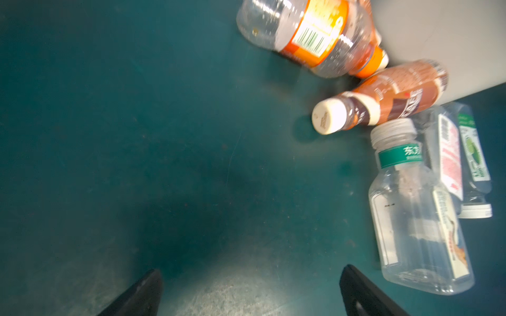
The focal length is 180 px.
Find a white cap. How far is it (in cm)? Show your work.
Position in the image: (329, 116)
Edge pixels: (323, 100), (335, 131)
Size in the image = sqrt((335 - 323)**2 + (131 - 100)**2) = 33 px
Actual size ~ 3.1 cm
Distance = focal length * actual size / size in the image = 180 * 3.1 / 33 = 16.9 cm
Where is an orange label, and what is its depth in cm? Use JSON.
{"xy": [311, 44], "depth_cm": 15.7}
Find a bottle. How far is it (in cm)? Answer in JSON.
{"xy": [424, 258], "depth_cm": 16.1}
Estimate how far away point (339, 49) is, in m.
0.161
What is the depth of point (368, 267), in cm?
19.7
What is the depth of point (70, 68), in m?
0.122
